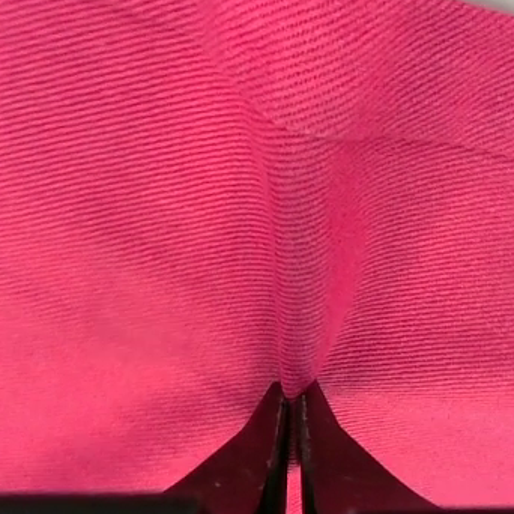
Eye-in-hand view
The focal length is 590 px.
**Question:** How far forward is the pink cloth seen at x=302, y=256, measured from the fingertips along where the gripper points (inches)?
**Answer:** 0.5 inches

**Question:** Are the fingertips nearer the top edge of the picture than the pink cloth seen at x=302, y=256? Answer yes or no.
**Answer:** no

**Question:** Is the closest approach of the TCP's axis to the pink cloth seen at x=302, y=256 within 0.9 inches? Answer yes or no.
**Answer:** no

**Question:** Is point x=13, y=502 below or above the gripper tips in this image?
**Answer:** below

